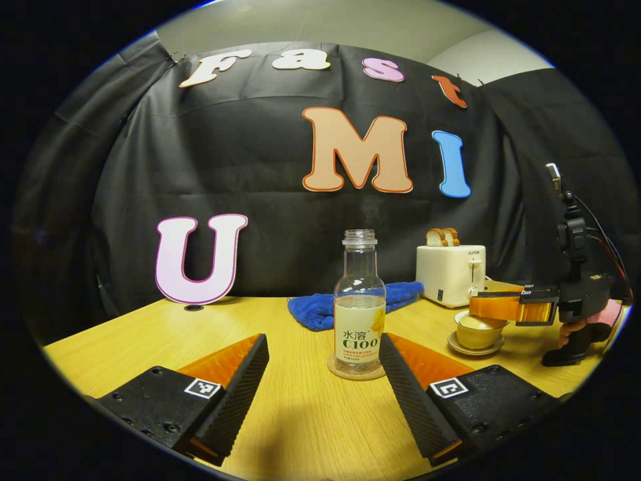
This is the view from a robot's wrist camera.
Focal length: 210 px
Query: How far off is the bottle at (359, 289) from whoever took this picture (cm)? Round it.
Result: ~21 centimetres
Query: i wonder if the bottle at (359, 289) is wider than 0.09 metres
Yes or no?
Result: no
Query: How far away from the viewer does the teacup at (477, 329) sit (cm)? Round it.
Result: ~20 centimetres
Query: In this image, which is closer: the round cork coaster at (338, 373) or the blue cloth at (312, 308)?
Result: the round cork coaster
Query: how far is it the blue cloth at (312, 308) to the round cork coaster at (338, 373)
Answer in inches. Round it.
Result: ~8 inches
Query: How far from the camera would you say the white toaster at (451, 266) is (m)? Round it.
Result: ~0.41 metres
